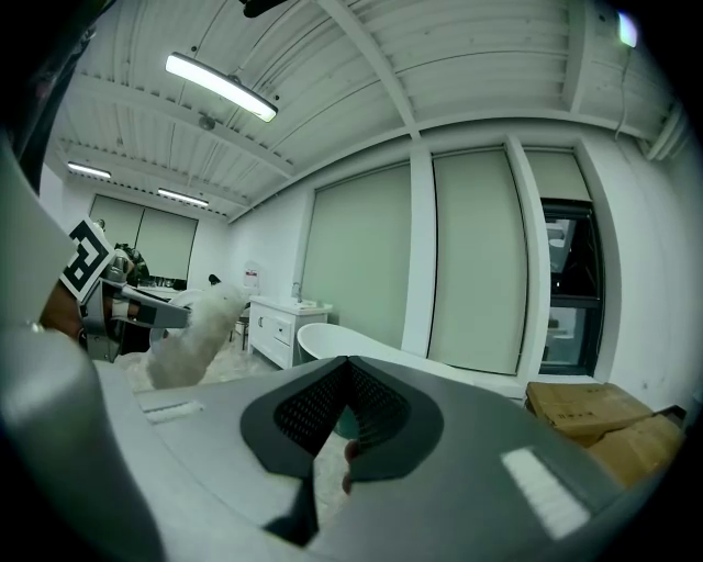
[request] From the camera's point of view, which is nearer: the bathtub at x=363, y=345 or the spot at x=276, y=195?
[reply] the bathtub at x=363, y=345
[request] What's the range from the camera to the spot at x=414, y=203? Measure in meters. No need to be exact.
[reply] 1.39 m
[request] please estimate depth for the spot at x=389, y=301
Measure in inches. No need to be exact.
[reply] 61 in
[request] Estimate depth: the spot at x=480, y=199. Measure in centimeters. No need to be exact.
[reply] 116 cm
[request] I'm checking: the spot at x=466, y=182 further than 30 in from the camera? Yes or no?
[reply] yes
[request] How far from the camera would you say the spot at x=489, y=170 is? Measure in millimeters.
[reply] 1101 mm
